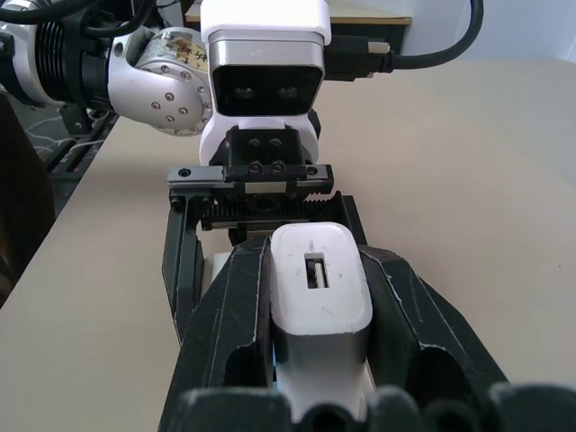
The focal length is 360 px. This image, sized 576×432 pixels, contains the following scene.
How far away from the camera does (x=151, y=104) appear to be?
0.220m

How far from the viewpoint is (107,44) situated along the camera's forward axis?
213 millimetres

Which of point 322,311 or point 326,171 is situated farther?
point 326,171

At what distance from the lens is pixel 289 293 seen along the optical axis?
0.079 m

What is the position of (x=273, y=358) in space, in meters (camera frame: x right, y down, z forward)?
(-0.002, 0.030, 0.076)

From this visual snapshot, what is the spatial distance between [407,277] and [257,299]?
0.031 metres

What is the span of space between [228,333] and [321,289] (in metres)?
0.026

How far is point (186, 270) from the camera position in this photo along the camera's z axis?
0.442 feet

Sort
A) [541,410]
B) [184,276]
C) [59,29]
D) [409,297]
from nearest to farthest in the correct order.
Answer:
[541,410], [409,297], [184,276], [59,29]

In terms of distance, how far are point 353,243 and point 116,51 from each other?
19.9 centimetres

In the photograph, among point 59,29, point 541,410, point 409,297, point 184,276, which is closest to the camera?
point 541,410

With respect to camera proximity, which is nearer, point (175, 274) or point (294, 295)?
point (294, 295)

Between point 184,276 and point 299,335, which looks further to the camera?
point 184,276

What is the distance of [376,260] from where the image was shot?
79mm

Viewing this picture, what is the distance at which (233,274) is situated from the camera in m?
0.075

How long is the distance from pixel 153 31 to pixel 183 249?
6.66 inches

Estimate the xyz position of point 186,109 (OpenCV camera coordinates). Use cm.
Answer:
(-6.0, -6.6, 22.1)

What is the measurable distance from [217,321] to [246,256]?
2.2 cm

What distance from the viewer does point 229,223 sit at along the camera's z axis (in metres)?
0.174

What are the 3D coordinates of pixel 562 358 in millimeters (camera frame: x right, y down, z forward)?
(144, 74, 182)

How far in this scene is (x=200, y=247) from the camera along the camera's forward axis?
0.485ft

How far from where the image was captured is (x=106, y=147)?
351 millimetres

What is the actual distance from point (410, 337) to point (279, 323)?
26mm
